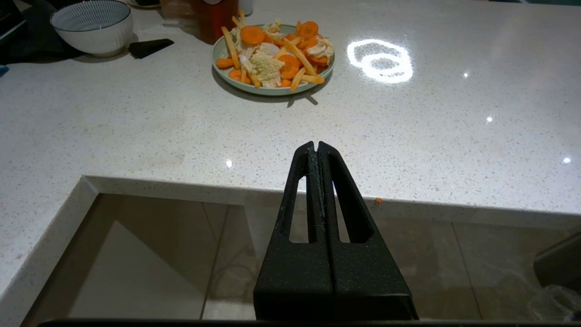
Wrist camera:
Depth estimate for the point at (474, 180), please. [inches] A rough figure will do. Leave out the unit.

14

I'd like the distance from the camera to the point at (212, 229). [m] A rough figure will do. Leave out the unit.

1.01

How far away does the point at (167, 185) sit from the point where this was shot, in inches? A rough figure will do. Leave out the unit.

14

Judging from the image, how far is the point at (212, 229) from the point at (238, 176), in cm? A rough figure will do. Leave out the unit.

72

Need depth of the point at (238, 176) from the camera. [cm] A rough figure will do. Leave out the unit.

34

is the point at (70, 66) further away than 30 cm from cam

Yep

